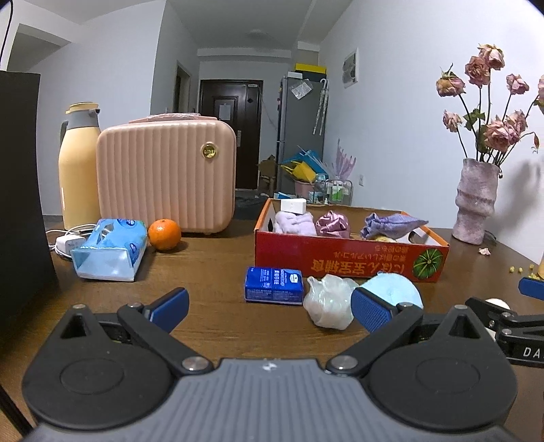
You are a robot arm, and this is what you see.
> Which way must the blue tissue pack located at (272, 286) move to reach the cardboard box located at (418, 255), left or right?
right
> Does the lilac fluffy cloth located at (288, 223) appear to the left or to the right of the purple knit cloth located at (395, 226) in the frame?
left
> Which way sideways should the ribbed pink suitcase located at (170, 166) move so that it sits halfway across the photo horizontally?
right
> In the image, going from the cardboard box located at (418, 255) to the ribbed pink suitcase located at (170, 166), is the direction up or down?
up
